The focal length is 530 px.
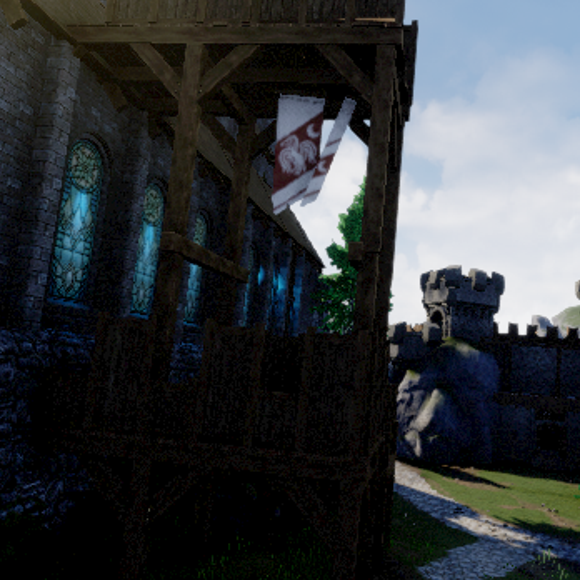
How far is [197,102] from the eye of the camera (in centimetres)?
1094

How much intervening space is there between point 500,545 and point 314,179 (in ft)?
64.9

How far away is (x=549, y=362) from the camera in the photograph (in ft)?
165

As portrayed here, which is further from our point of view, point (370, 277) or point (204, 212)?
point (204, 212)

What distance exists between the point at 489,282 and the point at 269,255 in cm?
3329

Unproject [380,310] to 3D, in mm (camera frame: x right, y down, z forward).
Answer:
(2159, 482, 12245)

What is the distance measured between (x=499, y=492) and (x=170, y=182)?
104 feet

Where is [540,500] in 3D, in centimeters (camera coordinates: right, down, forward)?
(1589, 1336, 3154)

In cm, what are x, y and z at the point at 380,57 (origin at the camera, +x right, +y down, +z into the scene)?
(175, -439, 999)

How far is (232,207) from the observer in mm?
13597

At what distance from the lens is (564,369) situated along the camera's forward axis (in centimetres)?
4985

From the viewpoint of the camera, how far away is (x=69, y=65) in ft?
38.7

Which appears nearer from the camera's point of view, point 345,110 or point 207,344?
point 207,344

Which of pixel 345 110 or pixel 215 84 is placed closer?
pixel 215 84

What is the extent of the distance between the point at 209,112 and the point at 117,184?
294 centimetres

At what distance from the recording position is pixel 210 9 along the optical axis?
11.1 metres

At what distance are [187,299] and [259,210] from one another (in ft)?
21.1

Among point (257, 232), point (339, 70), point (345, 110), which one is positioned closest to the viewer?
point (339, 70)

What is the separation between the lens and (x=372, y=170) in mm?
9724

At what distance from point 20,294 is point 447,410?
3862 centimetres

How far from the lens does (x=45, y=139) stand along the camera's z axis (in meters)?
11.5

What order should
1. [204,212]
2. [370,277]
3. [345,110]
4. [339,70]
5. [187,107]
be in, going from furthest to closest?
[204,212], [345,110], [187,107], [339,70], [370,277]

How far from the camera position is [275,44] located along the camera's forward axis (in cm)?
1061
